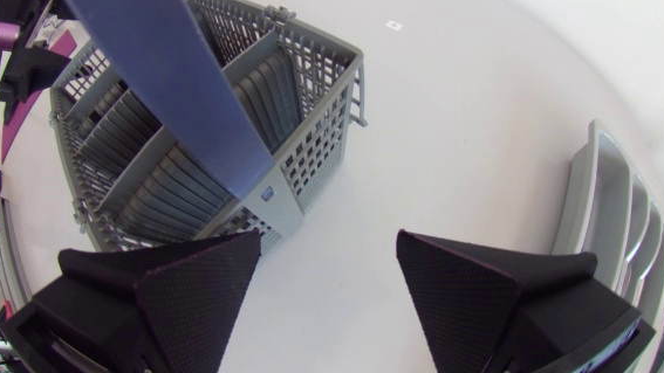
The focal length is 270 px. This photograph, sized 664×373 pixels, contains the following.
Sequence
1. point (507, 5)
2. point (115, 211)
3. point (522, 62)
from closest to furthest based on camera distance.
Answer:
point (115, 211), point (522, 62), point (507, 5)

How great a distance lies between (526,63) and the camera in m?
0.269

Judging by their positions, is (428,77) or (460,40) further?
(460,40)

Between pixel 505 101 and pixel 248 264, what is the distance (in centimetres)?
29.9

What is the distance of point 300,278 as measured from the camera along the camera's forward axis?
192 mm

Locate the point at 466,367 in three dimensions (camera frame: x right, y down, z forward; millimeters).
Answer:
(39, 54, 57)

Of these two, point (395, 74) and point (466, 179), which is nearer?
point (466, 179)

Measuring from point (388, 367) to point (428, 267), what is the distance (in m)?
0.140

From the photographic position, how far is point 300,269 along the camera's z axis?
0.194 metres

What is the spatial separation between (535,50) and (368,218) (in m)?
0.375

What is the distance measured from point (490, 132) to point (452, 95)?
0.055 metres

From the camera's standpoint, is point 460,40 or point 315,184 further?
point 460,40

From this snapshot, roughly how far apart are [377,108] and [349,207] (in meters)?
0.099

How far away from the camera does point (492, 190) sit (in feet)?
0.697

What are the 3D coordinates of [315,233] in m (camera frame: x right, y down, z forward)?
(-0.013, 0.036, 0.203)

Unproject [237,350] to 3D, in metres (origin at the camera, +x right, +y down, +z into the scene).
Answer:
(-0.074, 0.131, 0.172)

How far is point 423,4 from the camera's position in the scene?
0.300 m

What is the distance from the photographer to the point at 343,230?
0.203 metres

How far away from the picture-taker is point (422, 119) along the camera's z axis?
9.25 inches

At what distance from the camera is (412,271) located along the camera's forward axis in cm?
9.8

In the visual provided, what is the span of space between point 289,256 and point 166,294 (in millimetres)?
146

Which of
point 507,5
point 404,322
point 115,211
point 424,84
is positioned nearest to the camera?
point 115,211

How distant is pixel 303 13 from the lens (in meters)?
0.289
